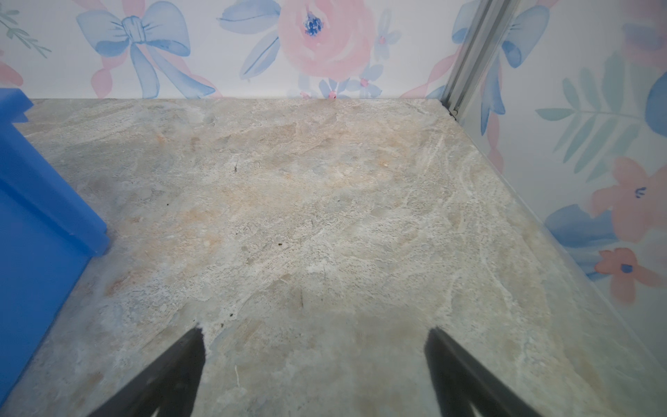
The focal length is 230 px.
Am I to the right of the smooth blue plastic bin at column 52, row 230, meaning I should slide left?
Yes.
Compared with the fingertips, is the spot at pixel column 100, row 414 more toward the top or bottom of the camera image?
Bottom.
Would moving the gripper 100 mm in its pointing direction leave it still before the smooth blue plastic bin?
No.
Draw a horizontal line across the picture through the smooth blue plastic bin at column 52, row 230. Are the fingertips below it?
Yes.
